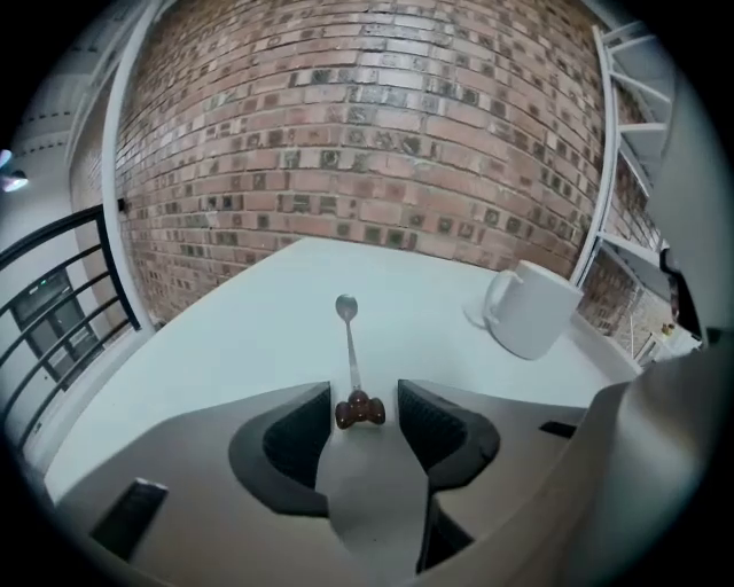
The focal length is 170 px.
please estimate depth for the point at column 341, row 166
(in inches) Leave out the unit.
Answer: 15.0
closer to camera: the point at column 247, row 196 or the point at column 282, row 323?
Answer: point at column 282, row 323
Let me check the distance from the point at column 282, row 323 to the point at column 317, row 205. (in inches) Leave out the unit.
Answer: 14.9
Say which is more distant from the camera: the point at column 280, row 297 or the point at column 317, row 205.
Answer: point at column 317, row 205
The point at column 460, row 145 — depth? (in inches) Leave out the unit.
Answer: 12.7
